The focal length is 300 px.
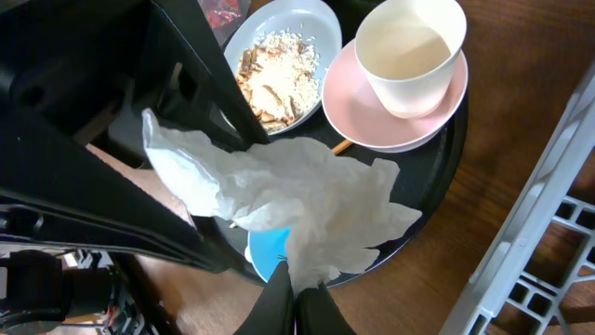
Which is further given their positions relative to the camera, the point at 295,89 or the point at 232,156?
the point at 295,89

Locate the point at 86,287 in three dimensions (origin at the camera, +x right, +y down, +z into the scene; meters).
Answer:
(-0.278, 0.160, 0.399)

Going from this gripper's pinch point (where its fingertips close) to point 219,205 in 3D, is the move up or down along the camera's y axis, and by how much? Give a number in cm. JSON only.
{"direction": "up", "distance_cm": 2.3}

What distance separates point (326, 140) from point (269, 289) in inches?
10.69

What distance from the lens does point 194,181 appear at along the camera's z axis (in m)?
0.093

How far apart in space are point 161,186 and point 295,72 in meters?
0.278

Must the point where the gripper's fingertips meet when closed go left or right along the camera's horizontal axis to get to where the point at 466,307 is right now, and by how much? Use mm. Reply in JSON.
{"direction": "right", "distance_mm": 107}

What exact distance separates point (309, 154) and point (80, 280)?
42.9 centimetres

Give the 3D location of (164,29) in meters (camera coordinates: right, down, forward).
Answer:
(-0.047, -0.049, 0.107)

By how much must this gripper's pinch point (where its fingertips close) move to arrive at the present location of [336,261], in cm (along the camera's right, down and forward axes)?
(1.4, -0.3, 0.7)

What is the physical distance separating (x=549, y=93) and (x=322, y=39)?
23.1 cm

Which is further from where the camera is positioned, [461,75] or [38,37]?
[461,75]

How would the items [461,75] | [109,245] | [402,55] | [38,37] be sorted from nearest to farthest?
1. [38,37]
2. [109,245]
3. [461,75]
4. [402,55]

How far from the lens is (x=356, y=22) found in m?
0.350

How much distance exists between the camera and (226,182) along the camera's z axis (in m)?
0.096

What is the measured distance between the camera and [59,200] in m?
0.072

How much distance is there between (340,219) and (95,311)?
18.02 inches

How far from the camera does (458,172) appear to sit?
26.4 centimetres

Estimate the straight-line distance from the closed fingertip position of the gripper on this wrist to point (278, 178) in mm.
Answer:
34

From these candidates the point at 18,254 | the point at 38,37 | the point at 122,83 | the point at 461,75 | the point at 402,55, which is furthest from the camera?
the point at 18,254

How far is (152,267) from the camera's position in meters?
0.443

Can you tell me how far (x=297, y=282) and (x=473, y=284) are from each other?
18.0cm

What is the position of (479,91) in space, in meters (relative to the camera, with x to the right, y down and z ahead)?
(0.166, -0.068, 0.269)

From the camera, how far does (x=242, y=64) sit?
397mm

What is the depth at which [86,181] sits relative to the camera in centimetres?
7.7

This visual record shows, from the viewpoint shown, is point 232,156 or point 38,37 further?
point 232,156

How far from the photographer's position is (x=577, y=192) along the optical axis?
216 millimetres
